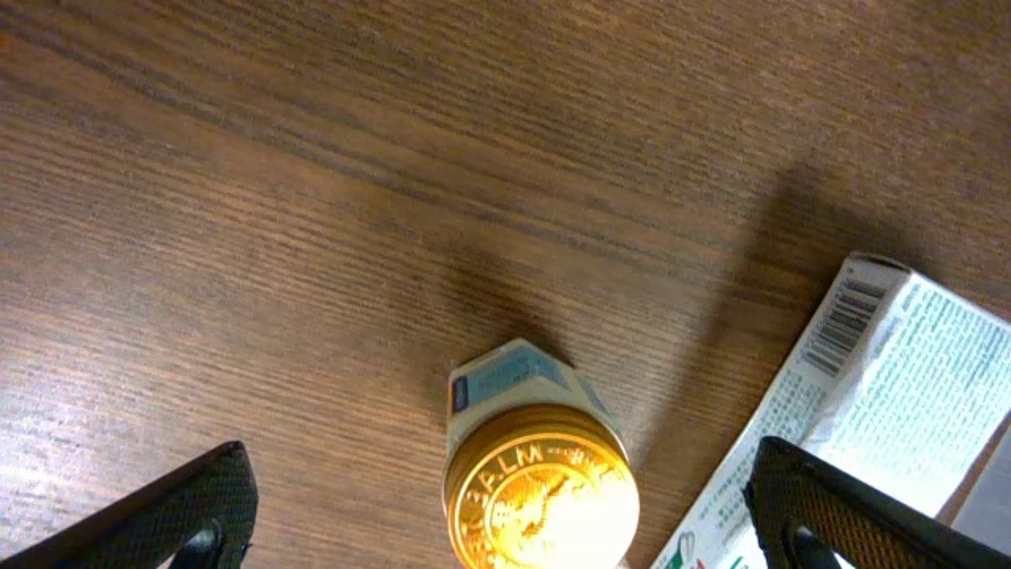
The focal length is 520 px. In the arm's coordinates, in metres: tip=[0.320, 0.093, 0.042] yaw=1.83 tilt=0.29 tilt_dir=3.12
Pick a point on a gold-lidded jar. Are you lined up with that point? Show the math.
Gold-lidded jar: pixel (542, 490)
Going straight down, the gripper lands at: (501, 461)
Error right in the picture ≈ 0.008 m
Error up in the picture ≈ -0.005 m
Picture right, in the arm's axes = (cos(yaw), sin(yaw)) = (cos(1.83), sin(1.83)) = (-0.256, 0.967)
Picture up, in the arm's axes = (-sin(yaw), cos(yaw)) = (-0.967, -0.256)
Move = error right × picture right + error up × picture up = 0.008 × (-0.256, 0.967) + (-0.005) × (-0.967, -0.256) = (0.003, 0.009) m
New position = tip + move = (0.320, 0.093) + (0.003, 0.009) = (0.323, 0.102) m
Length of the move = √(0.003² + 0.009²) = 0.009 m
Lined up (within 0.02 m)? 0.009 < 0.02, so yes
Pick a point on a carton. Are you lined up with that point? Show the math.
Carton: pixel (861, 427)
Going straight down, the gripper lands at: (501, 461)
Error right in the picture ≈ 0.092 m
Error up in the picture ≈ -0.006 m, after correcting for the viewing angle (in raw pixels, the point is above the landing spot)
Picture right, in the arm's axes = (cos(yaw), sin(yaw)) = (cos(1.83), sin(1.83)) = (-0.256, 0.967)
Picture up, in the arm's axes = (-sin(yaw), cos(yaw)) = (-0.967, -0.256)
Move = error right × picture right + error up × picture up = 0.092 × (-0.256, 0.967) + (-0.006) × (-0.967, -0.256) = (-0.018, 0.090) m
New position = tip + move = (0.320, 0.093) + (-0.018, 0.090) = (0.302, 0.183) m
Length of the move = √((-0.018)² + 0.090²) = 0.092 m
Lined up (within 0.02 m)? 0.092 ≥ 0.02, so no
